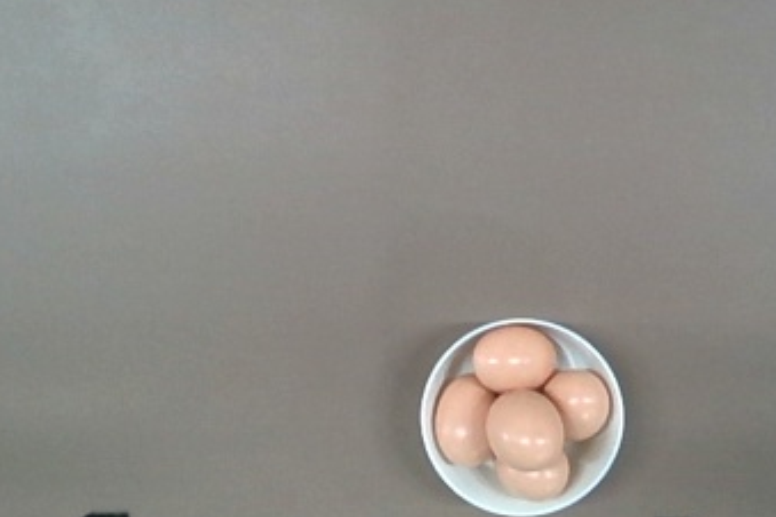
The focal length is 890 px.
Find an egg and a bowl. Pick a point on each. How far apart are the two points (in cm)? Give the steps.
Egg: at (577, 394), depth ≈ 52.0 cm
Bowl: at (477, 486), depth ≈ 52.8 cm
Offset in the image plane ≈ 8.2 cm
Depth offset = 52.8 − 52.0 = 0.8 cm
Total distance = √(offset in the image plane² + depth offset²) = √(8.2² + 0.8²) = 8.2 cm
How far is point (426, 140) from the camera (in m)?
0.553
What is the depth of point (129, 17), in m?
0.553
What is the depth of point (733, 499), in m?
0.562
